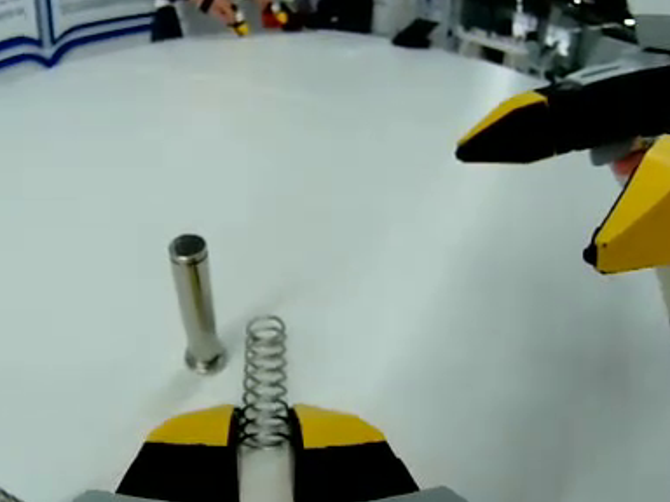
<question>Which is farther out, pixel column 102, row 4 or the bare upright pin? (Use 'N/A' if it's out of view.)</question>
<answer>pixel column 102, row 4</answer>
